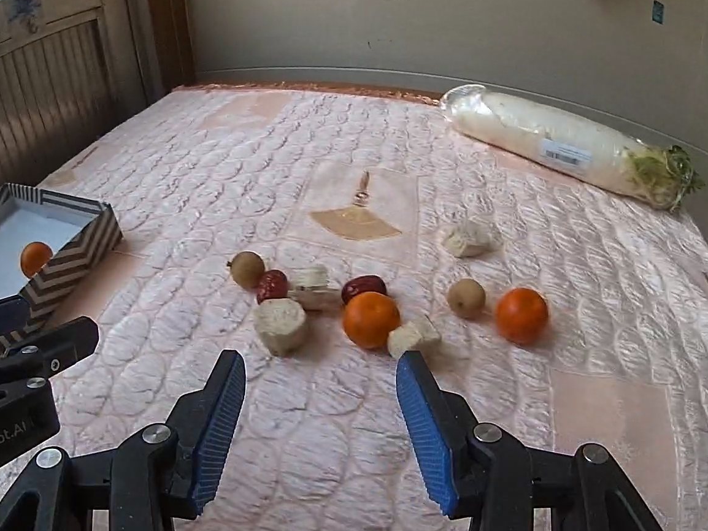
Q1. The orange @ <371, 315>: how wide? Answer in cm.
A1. 2.8

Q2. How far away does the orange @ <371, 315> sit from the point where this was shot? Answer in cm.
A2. 20.3

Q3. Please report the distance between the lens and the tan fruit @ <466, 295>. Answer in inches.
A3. 8.5

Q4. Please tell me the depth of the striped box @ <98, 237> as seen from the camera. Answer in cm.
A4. 27.0

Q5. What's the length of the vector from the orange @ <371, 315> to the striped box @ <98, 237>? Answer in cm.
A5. 22.2

